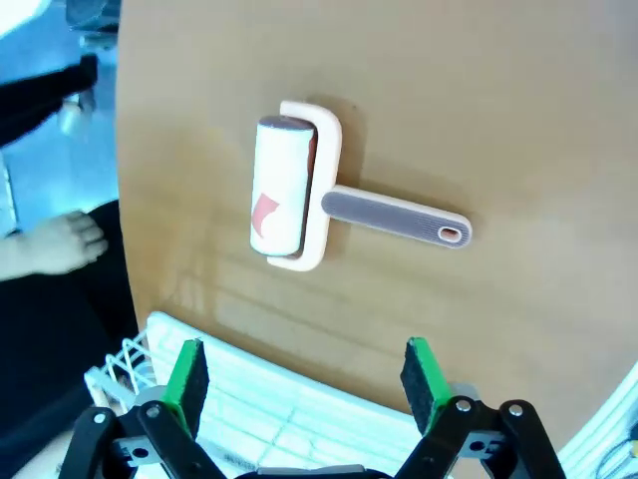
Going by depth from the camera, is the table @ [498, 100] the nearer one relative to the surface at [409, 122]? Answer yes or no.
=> yes
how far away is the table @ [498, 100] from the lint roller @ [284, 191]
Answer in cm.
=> I get 17.1 centimeters.
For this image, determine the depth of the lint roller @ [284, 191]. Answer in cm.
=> That's 26.7 centimeters.
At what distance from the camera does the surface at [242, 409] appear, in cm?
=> Around 46.3 centimeters.
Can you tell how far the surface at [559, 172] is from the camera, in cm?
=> 22.1 centimeters, roughly.
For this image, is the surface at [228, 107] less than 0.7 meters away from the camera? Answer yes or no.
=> yes
